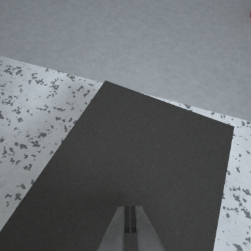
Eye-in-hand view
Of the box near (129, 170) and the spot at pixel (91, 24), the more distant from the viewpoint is the spot at pixel (91, 24).
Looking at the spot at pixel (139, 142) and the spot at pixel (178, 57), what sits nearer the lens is the spot at pixel (139, 142).
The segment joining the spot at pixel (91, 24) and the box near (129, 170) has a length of 2.150 metres.
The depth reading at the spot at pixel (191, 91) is 1.619 metres.
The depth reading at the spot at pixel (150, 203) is 0.133 metres.
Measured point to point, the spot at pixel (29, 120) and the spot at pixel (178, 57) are 1.751 metres apart.
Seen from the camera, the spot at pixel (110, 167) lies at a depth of 0.144 metres.
